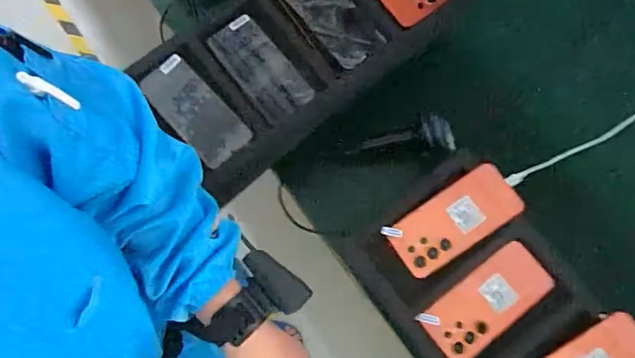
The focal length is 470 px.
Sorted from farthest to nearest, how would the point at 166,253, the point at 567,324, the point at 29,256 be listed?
the point at 567,324
the point at 166,253
the point at 29,256

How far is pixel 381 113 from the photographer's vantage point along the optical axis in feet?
2.406

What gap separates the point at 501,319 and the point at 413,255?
0.450 ft

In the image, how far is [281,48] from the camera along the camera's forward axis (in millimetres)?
683

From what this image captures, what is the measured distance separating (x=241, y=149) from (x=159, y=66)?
164mm

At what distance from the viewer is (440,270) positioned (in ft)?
2.076

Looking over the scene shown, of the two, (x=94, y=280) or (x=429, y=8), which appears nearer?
(x=94, y=280)

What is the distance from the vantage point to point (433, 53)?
68.5 cm

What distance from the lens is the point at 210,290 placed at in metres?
0.421

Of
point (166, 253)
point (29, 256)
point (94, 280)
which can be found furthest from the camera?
point (166, 253)

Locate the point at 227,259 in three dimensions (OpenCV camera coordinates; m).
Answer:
(-0.083, 0.073, 0.433)

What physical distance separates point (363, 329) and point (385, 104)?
0.862m

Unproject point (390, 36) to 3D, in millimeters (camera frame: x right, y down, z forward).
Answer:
(105, -205, 678)

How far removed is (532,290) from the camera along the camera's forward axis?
2.016ft

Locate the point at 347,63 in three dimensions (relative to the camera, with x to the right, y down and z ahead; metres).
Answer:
(0.043, -0.167, 0.685)

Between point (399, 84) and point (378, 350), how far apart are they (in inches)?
36.10

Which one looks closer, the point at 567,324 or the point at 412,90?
the point at 567,324

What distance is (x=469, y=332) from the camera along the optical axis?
0.609 m

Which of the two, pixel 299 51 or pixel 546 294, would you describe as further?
pixel 299 51

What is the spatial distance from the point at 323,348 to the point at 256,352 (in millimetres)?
1007

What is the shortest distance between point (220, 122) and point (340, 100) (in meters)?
0.173

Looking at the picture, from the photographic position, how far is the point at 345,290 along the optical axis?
139.6cm

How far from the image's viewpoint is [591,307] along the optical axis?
59.7 cm
